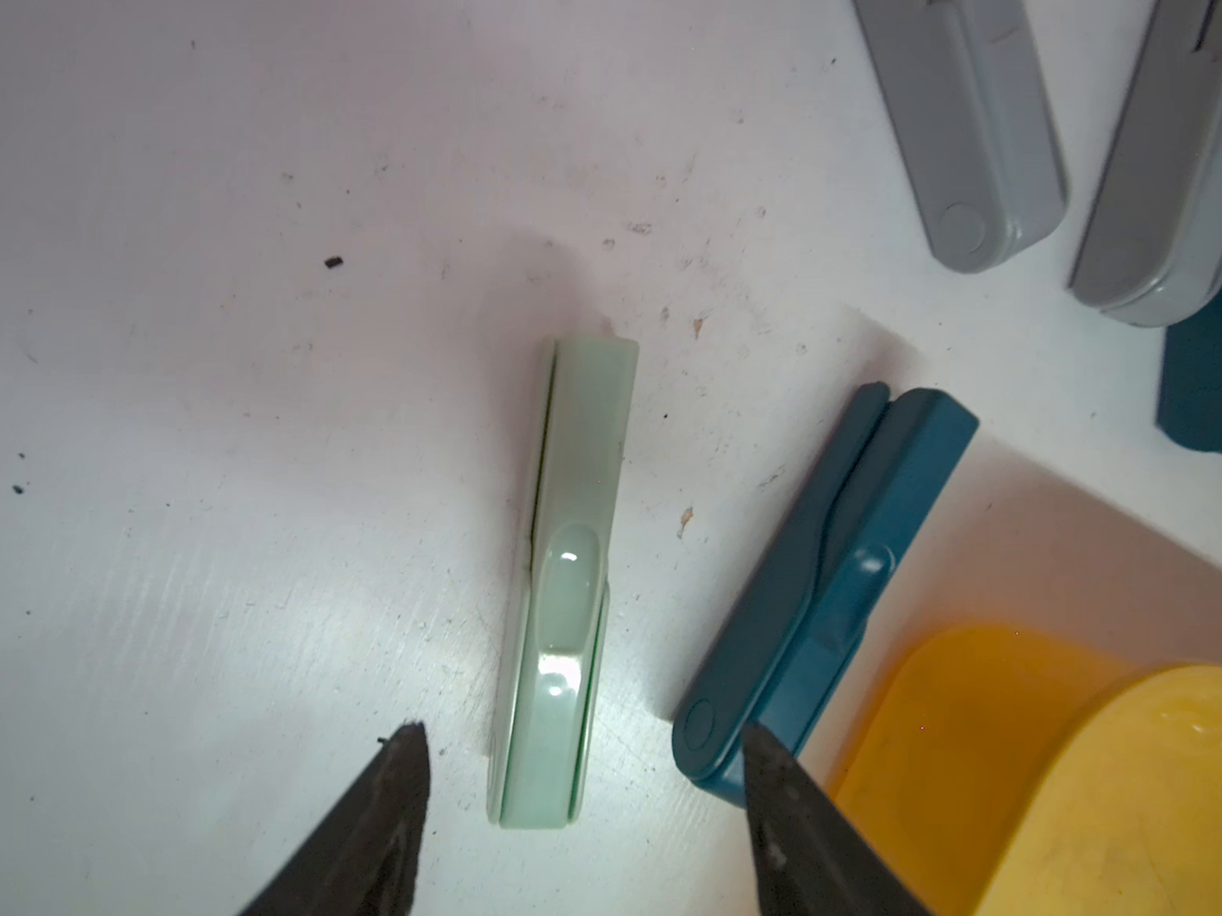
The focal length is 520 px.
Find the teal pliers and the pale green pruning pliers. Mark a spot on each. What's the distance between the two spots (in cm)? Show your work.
Teal pliers: pixel (824, 584), depth ≈ 16.4 cm
Pale green pruning pliers: pixel (568, 584), depth ≈ 15.3 cm
Gap across the image ≈ 8.0 cm
Depth gap = 16.4 - 15.3 = 1.1 cm
Straight-line distance = sqrt(gap across the image^2 + depth gap^2) = sqrt(8.0^2 + 1.1^2) = 8.1 cm
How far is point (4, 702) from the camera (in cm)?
15.1
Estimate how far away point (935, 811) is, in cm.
16.1
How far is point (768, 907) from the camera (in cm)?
8.2
